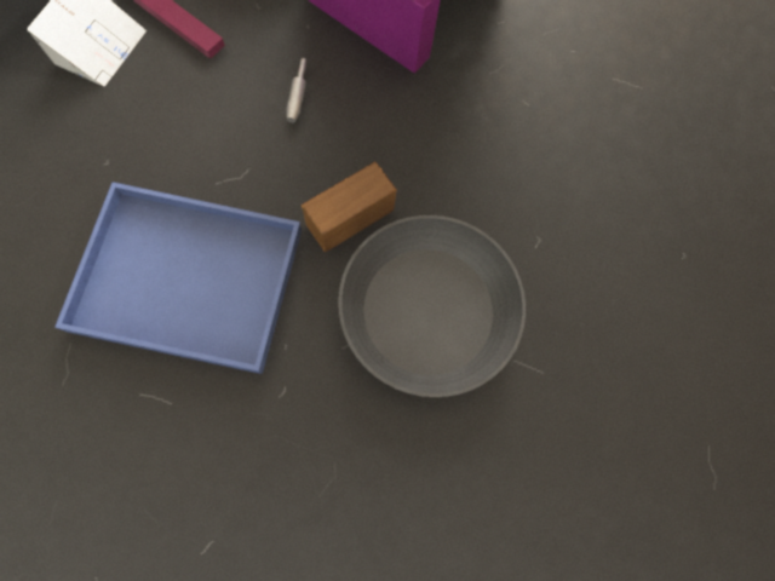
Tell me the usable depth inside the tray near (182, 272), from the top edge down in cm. roughly 1.0 centimeters
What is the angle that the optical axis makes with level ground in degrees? roughly 73°
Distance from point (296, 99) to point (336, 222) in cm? roughly 10.4 centimeters
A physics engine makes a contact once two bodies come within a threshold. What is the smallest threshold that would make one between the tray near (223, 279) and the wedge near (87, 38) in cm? roughly 8.1 centimeters
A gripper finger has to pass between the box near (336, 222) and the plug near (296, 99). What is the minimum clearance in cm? roughly 6.6 centimeters
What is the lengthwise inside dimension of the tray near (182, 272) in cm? roughly 11.3 centimeters
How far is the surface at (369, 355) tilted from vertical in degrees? roughly 34°
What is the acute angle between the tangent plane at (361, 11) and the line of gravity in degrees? roughly 0°
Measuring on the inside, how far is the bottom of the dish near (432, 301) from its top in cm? roughly 2.0 centimeters
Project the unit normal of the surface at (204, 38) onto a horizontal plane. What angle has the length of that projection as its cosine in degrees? roughly 89°
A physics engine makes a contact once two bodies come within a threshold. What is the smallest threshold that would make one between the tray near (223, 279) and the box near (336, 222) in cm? roughly 0.4 centimeters
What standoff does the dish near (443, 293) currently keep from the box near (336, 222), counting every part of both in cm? roughly 1.3 centimeters
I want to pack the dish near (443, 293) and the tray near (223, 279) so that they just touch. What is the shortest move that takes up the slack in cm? roughly 3.6 centimeters
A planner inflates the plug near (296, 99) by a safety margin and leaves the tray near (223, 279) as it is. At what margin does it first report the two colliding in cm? roughly 7.3 centimeters
